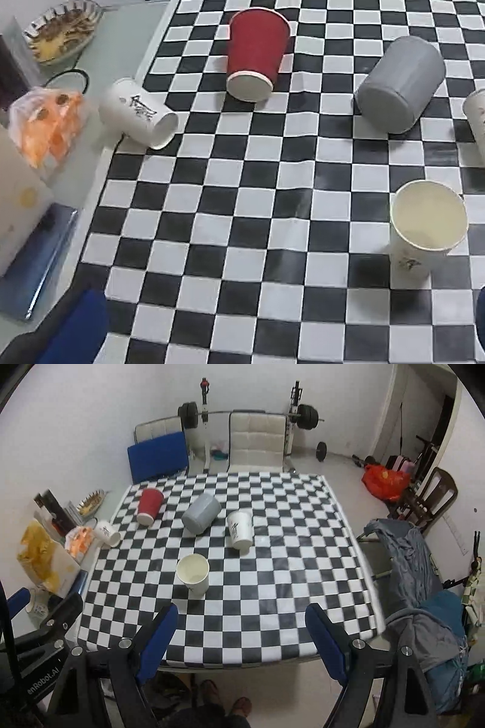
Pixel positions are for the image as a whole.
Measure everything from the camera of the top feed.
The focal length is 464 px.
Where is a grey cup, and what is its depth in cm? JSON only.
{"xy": [399, 95], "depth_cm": 51.5}
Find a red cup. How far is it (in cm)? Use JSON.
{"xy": [253, 65], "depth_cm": 58.7}
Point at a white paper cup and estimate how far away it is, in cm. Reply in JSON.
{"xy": [425, 234], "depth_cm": 40.1}
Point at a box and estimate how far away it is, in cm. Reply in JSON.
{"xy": [13, 191], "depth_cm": 47.1}
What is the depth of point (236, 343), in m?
0.430
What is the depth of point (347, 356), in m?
0.413
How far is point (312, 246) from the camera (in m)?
0.489
